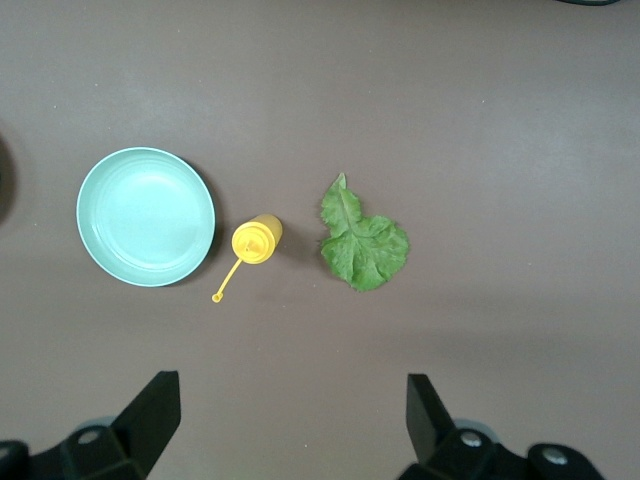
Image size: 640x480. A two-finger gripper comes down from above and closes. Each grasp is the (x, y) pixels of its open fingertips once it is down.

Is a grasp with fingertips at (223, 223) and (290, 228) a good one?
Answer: Yes

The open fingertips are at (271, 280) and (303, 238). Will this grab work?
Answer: No

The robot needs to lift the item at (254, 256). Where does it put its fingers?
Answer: [[238, 217], [275, 262]]

